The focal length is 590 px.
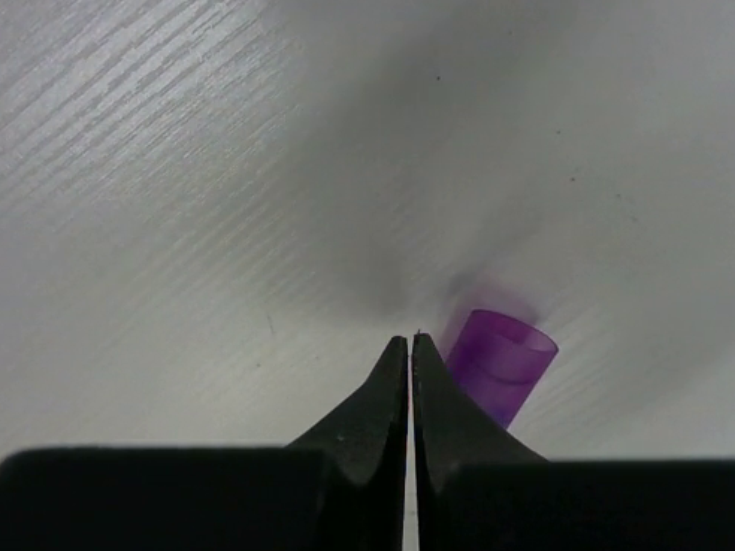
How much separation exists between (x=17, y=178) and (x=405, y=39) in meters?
0.094

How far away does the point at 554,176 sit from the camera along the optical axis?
0.484 feet

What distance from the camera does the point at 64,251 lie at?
0.147 m

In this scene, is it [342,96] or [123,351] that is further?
[123,351]

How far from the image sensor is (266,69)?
132 millimetres

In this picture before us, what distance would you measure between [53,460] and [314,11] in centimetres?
11.4

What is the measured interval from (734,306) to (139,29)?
177 millimetres

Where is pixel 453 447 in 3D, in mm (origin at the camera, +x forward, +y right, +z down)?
(83, 12, 25)

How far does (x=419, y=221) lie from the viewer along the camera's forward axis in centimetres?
15.0

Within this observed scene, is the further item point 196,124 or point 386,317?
point 386,317

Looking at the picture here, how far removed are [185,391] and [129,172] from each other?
2.46 inches

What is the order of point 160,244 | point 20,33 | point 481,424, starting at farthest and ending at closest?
point 160,244 > point 20,33 > point 481,424

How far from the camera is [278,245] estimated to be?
0.150 meters

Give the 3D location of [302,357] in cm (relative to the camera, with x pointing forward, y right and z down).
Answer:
(16.5, -1.8, 2.3)

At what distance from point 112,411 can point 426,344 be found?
90 mm

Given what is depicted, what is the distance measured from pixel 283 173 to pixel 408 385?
0.059m

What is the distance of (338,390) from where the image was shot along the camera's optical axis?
170 mm

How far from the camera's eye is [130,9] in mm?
125

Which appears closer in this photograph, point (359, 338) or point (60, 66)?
point (60, 66)

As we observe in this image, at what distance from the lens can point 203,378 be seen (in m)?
0.165

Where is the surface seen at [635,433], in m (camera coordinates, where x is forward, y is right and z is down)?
(0.188, 0.089, 0.053)

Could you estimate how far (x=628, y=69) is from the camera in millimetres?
137

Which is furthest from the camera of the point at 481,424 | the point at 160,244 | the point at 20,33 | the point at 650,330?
the point at 650,330
